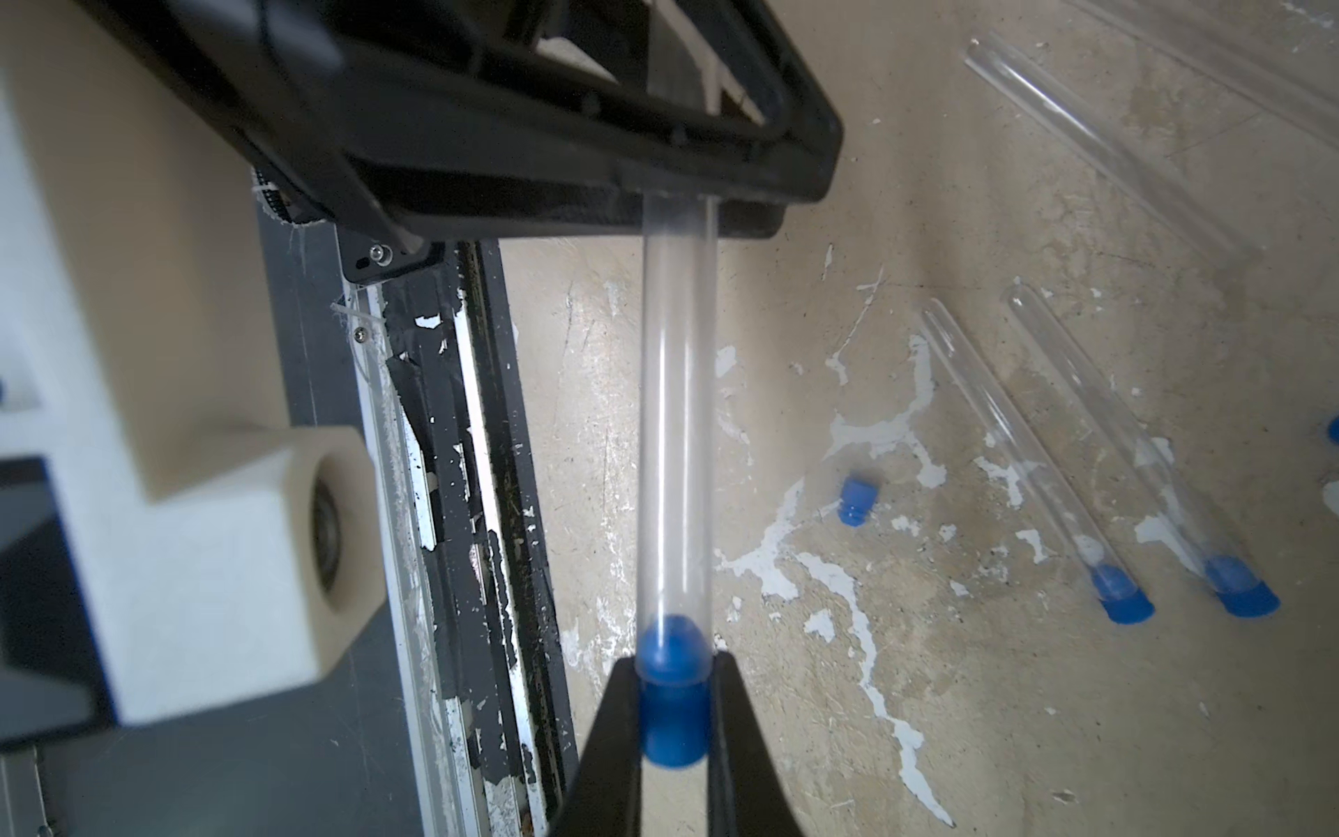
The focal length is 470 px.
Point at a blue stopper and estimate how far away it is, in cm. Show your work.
Pixel: (671, 646)
Endpoints: (640, 690), (708, 692)
Size in pixels = √((708 - 640)² + (692 - 690)²) = 68 px
Real size ≈ 1.2 cm
Distance from the camera = focal length × real size / size in pixels = 470 × 1.2 / 68 = 8.3 cm
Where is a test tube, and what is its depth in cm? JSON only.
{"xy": [1127, 605], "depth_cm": 20.6}
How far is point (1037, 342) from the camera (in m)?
0.225
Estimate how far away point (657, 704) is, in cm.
8.2
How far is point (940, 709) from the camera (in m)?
0.236
